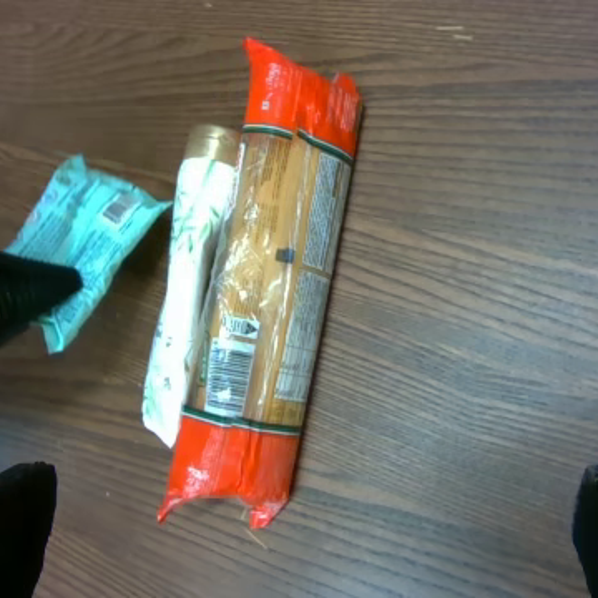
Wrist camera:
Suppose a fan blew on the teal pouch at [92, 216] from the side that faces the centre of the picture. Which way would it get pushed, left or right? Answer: Left
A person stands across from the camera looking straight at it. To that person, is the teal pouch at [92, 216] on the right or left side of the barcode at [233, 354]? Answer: Right
